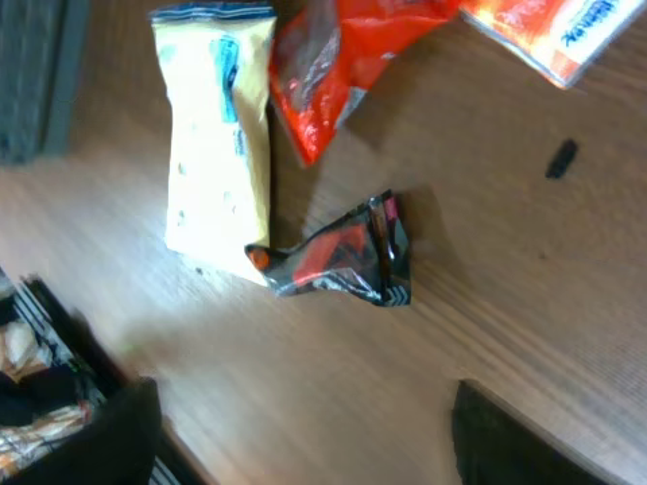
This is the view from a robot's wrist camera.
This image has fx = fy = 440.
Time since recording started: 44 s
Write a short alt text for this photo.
Several colourful packets are scattered on a brown surface in front of a gripper.

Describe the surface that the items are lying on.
The items are lying on a brown surface with a wood-grain look.

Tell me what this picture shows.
A small black-and-red wrapped packet lies beside a pale yellow packet, with red and orange packets at the top, a dark grey object at the upper left, and dark gripper fingers at the bottom edge.

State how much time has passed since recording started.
44 seconds have passed since recording started.

Depth estimate for the dark red-and-black packet at (341, 256), please.
31.6cm.

